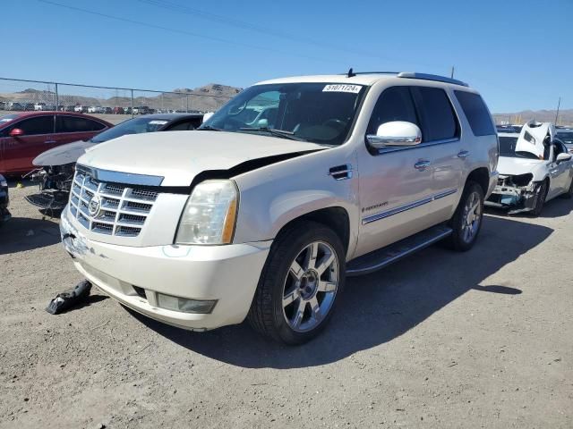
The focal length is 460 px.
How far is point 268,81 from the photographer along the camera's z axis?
194 inches

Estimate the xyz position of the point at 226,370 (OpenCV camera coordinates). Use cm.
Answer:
(-40, 103, 306)

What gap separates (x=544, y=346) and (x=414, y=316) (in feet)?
3.24

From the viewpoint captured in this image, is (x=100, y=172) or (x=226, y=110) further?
(x=226, y=110)

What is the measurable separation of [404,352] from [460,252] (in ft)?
9.27

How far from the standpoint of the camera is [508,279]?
16.5 ft

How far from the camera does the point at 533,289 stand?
4.77 m

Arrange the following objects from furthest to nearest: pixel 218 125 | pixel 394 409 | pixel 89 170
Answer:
pixel 218 125
pixel 89 170
pixel 394 409

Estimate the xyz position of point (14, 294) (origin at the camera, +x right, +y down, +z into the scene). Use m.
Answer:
(-2.40, 0.71, 4.10)

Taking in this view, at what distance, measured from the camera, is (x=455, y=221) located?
18.0 ft

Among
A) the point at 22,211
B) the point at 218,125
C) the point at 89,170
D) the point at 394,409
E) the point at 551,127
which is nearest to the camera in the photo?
the point at 394,409

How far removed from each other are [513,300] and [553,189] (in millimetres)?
5950

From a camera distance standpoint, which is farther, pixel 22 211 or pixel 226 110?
pixel 22 211

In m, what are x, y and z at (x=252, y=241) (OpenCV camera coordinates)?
(-0.20, 0.17, 2.82)

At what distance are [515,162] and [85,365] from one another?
8.35 meters

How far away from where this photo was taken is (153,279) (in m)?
2.79

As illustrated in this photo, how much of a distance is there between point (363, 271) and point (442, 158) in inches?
66.6

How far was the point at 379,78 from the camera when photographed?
13.8ft

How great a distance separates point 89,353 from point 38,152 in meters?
8.35

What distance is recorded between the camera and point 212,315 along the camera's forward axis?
2.82 meters

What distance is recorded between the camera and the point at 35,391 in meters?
2.74

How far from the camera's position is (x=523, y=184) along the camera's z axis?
27.9 feet

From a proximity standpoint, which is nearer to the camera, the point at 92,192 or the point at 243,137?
the point at 92,192
